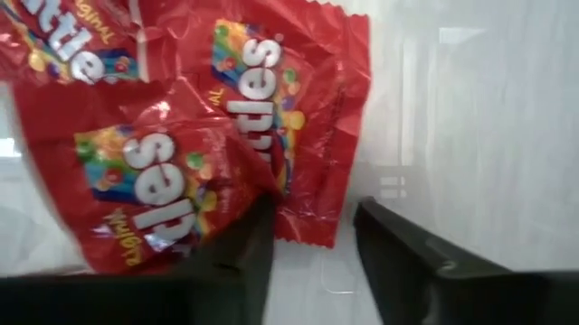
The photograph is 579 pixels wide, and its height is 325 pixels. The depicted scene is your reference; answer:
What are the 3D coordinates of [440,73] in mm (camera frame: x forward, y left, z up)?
(98, -51, 30)

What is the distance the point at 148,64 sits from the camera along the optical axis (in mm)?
88

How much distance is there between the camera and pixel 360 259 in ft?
0.331

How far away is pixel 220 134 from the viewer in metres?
0.089

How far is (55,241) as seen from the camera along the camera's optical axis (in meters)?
0.099

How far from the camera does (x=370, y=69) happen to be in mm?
93

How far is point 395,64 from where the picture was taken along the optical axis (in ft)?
0.316

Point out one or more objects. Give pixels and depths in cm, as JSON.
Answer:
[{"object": "red packet", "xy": [227, 135], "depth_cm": 9.0}]

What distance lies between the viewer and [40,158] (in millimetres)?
86

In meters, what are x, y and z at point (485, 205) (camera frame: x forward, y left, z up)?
(0.104, -0.071, -0.015)

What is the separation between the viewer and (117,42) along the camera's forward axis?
0.087 meters

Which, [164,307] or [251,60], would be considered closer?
[164,307]

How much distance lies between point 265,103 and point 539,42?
0.311 feet

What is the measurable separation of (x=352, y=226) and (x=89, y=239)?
0.279 feet

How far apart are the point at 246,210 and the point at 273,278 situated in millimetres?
31

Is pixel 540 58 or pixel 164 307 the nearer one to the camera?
pixel 164 307

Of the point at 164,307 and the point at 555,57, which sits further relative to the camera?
the point at 555,57

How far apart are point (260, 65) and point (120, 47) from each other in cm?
4.2
